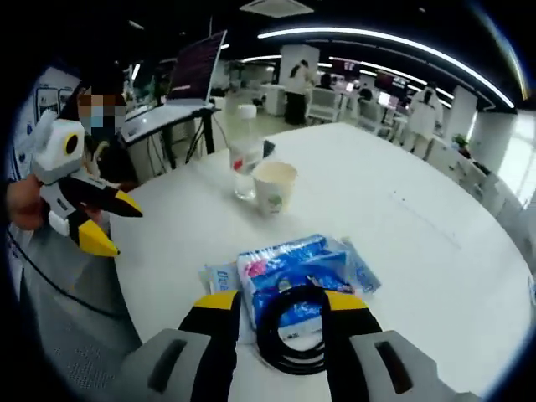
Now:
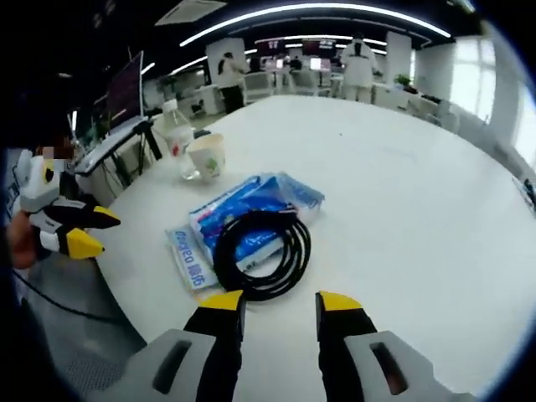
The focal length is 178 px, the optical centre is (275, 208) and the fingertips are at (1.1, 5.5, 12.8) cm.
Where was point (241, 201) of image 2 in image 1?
[302, 266]
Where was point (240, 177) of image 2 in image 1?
[301, 224]
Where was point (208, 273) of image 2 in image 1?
[246, 329]
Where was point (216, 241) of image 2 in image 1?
[266, 306]
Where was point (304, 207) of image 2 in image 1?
[359, 289]
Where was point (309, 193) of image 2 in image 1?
[367, 276]
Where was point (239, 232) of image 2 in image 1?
[289, 300]
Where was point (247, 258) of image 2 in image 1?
[290, 327]
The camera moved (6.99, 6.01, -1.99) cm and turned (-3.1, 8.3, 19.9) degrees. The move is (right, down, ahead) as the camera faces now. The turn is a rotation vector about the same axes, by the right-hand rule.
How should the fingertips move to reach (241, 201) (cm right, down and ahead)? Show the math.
Same point in image 1: (302, 266)
Lens distortion: small
With the camera's turn undone = (302, 266) rotated by (3.1, -8.3, -19.9) degrees = (292, 247)
Disparity in x = 292 - 241 = 51 px
Pixels from centre = 292 - 275 = 17 px
Depth = (focal length × move right - pixels from centre × move ahead) / disparity = (178 × 6.99 - 17 × (-1.99)) / 51 = (1244.22 - (-33.83)) / 51 = 1278.05 / 51 = 25.1 cm
Right of the camera = (x - centre x) × depth / focal length = (241 - 275) × 25.1 / 178 = -4.8 cm
Down from the camera = (y - centre y) × depth / focal length = (201 - 208) × 25.1 / 178 = -1.0 cm
Offset = (right, down, depth) - fingertips = (-4.8, -1.0, 25.1) - (1.1, 5.5, 12.8) = (-5.9, -6.5, 12.3) cm
Between the fingers? no
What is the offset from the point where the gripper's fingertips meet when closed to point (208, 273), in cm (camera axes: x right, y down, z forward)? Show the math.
Same point in image 1: (246, 329)
Lens distortion: too large to triangulate
Depth ≈ 19.4 cm
Right of the camera ≈ -8.2 cm
Down from the camera ≈ 7.9 cm
Offset = (right, down, depth) - fingertips = (-8.2, 7.9, 19.4) - (1.1, 5.5, 12.8) = (-9.3, 2.4, 6.6) cm
Between the fingers? no
